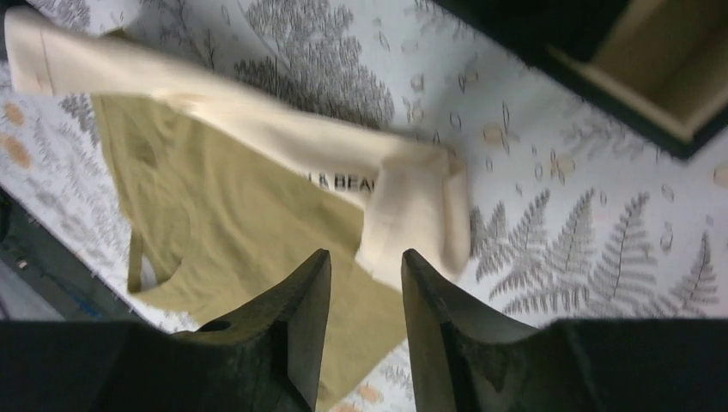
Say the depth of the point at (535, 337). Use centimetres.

3.9

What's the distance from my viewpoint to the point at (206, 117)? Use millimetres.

192

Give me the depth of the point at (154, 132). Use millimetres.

244

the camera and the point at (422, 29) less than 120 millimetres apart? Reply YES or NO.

NO.

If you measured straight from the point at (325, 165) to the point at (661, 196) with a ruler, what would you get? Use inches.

5.9

